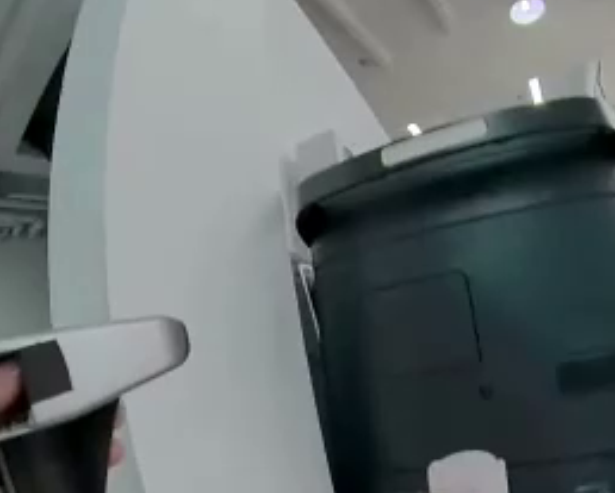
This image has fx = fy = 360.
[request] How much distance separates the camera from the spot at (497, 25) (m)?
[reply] Roughly 4.693 metres
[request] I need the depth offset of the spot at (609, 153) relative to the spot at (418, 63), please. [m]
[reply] Roughly -5.170 metres
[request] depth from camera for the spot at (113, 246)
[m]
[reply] Roughly 0.314 metres
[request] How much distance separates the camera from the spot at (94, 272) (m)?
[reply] Roughly 0.312 metres
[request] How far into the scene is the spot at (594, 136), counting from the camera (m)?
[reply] Roughly 0.329 metres
